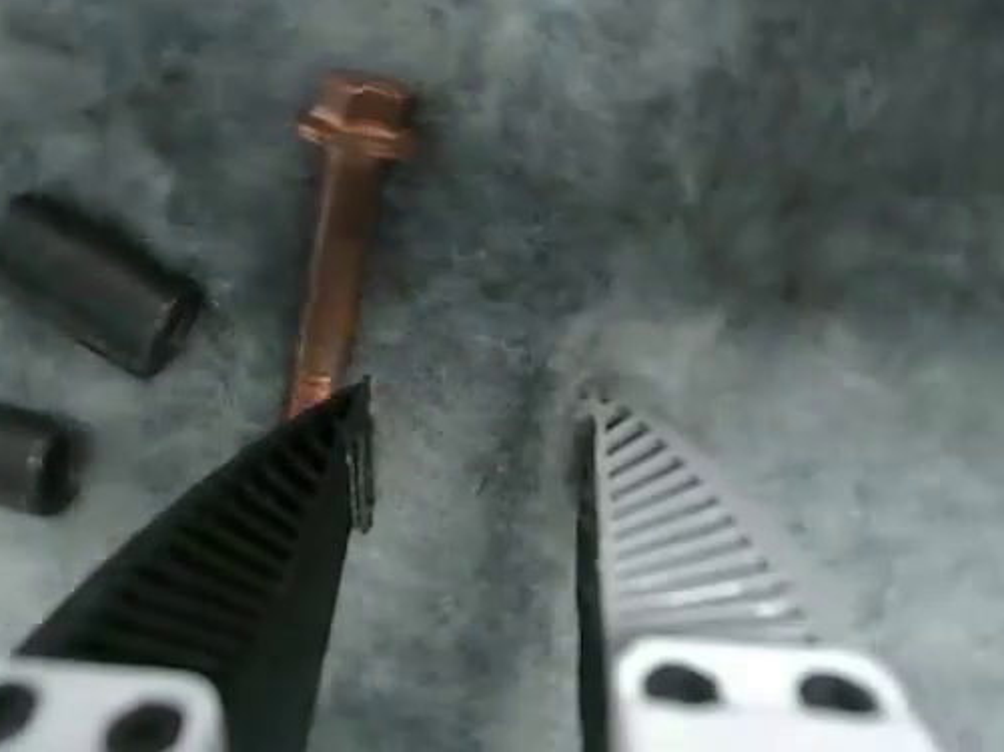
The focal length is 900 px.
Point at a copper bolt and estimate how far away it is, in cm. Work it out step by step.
Location: (357, 121)
Opposite edges: (347, 362), (360, 77)
Size in the image = √((360 − 347)² + (362 − 77)²) = 285 px
Actual size ≈ 4.6 cm
Distance = focal length × actual size ÷ size in the image = 900 × 4.6 ÷ 285 = 14.5 cm
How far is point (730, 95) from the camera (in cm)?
13.0
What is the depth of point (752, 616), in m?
0.084
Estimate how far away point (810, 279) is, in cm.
13.2
